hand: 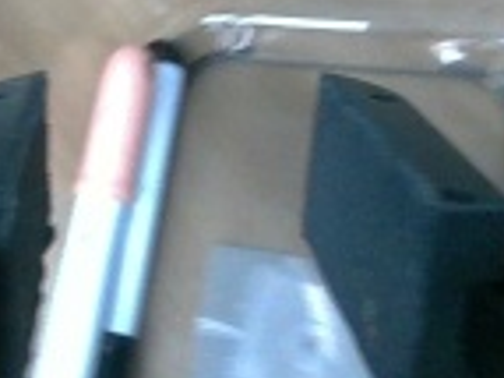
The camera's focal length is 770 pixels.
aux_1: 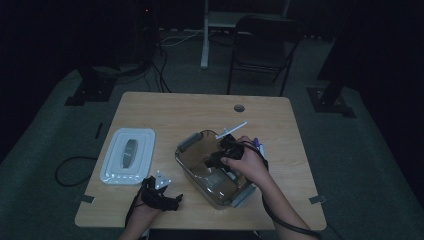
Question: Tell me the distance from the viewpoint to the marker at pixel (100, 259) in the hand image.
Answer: Close to 21 cm.

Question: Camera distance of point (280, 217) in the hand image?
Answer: Approximately 24 cm.

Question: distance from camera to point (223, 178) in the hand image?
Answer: It's roughly 24 cm from the lens.

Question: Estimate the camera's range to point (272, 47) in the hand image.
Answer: Somewhere near 25 cm.

